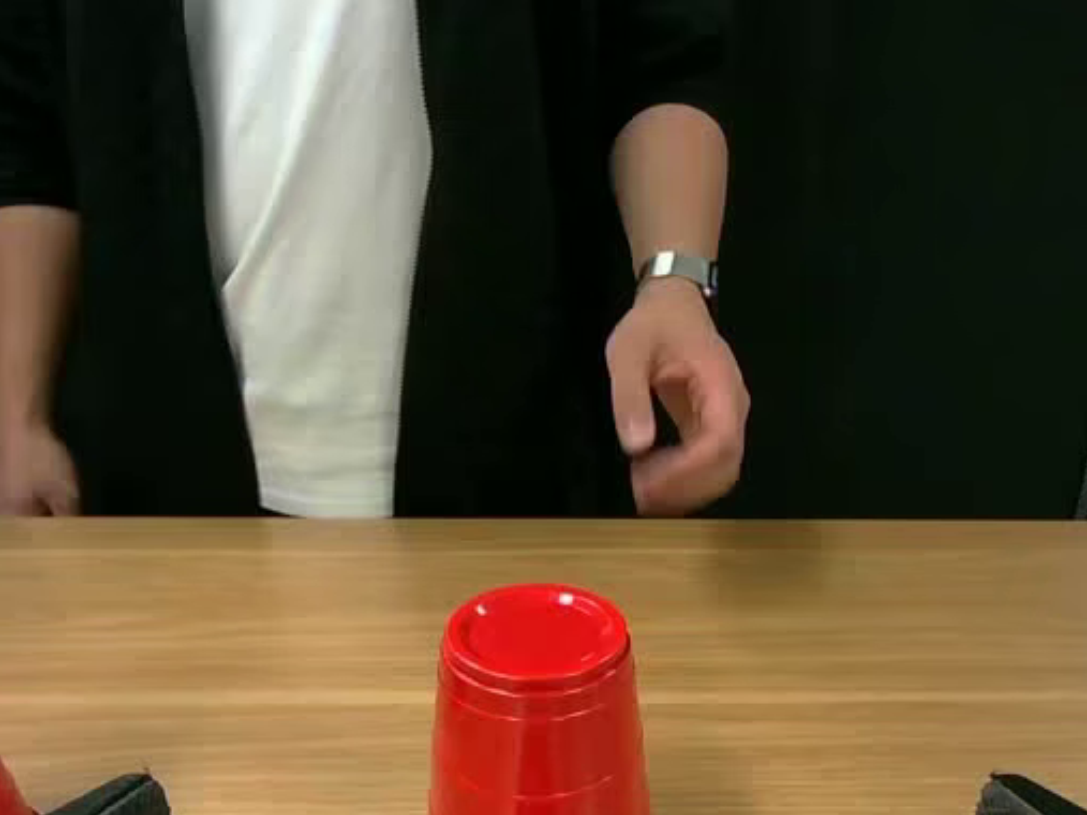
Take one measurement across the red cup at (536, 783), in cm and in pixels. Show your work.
True span ≈ 7.6 cm
Edge pixels: (432, 781), (647, 787)
Apparent span = √((647 - 432)² + (787 - 781)²) = 215 px
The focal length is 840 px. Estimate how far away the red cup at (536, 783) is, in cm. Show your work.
Distance = focal length · true span / apparent span = 840 · 7.6 / 215 = 29.7 cm
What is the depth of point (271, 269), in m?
0.599
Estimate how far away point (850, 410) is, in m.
0.834
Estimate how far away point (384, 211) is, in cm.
58.8
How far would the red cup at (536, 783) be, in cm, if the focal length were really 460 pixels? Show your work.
Distance = focal length · true span / apparent span = 460 · 7.6 / 215 = 16.3 cm
